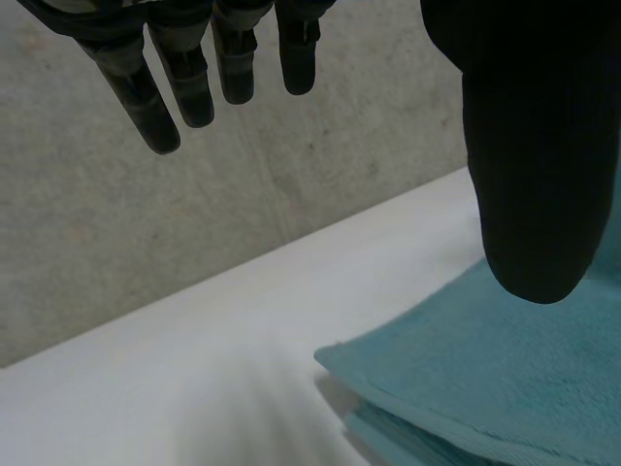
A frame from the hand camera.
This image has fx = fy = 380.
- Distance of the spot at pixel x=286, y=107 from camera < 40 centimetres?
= no
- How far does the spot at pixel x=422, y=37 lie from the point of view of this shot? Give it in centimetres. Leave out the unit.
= 75.0
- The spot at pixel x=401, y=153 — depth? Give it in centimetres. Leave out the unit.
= 77.5
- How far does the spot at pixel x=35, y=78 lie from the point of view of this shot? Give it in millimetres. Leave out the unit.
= 519
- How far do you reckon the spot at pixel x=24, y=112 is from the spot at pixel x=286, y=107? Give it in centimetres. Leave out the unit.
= 38.5
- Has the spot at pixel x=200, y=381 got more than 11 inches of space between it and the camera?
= yes
